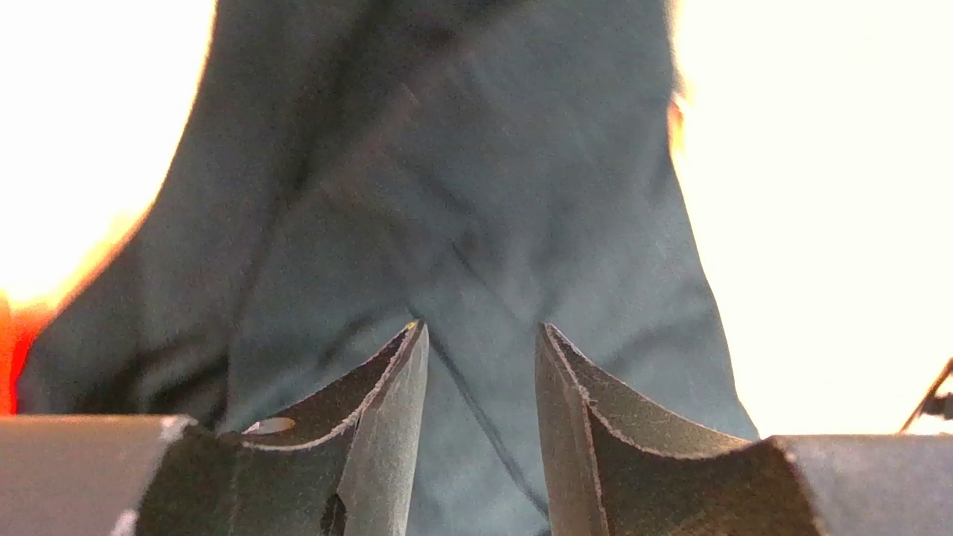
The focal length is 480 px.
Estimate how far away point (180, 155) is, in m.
0.122
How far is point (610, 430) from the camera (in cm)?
7.1
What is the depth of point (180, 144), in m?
0.121
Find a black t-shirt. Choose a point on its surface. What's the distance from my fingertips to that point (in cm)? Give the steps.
Where the fingertips would meet: at (480, 334), depth ≈ 14.9 cm
Black t-shirt: at (421, 176), depth ≈ 15.0 cm
Forward = object depth − fingertip depth = 15.0 − 14.9 = 0.1 cm
Right of the fingertips ≈ -1.8 cm
Down from the fingertips ≈ -4.9 cm
Straight-line distance = √(forward² + right² + down²) = √(0.1² + (-1.8)² + (-4.9)²) = 5.2 cm
